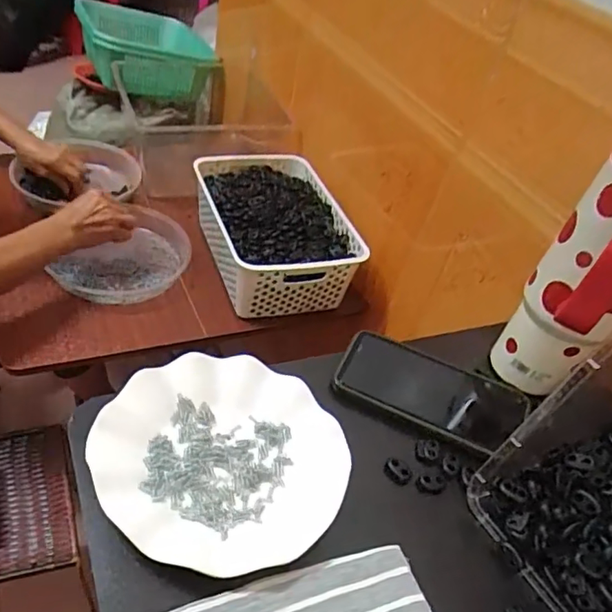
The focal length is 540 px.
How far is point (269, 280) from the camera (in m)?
0.849
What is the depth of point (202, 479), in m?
0.394
